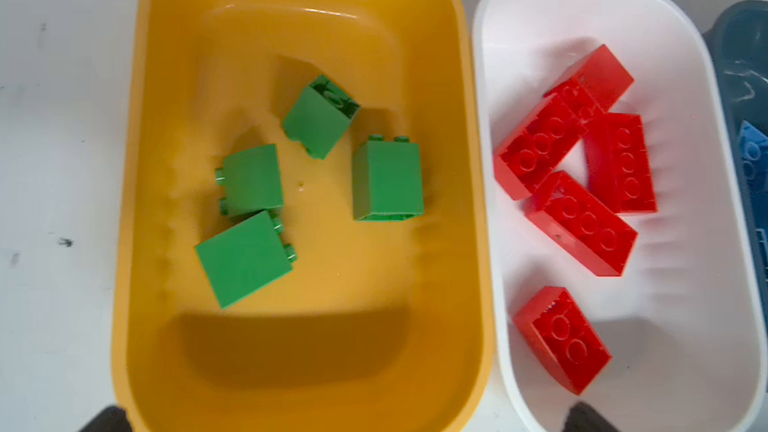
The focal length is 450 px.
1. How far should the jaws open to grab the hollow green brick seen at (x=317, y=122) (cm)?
3.1cm
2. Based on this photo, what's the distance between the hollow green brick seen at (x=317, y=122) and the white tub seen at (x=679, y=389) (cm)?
25.8cm
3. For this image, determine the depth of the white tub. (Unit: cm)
26.3cm
